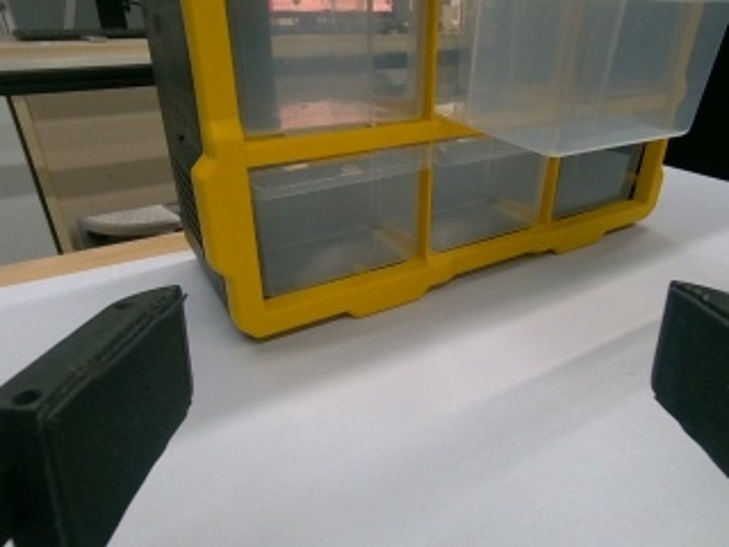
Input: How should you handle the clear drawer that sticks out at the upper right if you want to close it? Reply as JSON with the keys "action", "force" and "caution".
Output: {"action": "push the front of the drawer straight back into its slot", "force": "gentle", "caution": "keep it level so it doesn't jam, and avoid tipping the unit"}
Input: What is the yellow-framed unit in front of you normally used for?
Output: Storing and sorting small items
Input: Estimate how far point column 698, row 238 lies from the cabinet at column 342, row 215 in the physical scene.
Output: 34.2 centimeters.
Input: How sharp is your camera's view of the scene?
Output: Somewhat soft and grainy
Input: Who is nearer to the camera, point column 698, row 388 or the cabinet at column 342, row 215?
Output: Point column 698, row 388.
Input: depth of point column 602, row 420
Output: 24.0 centimeters.
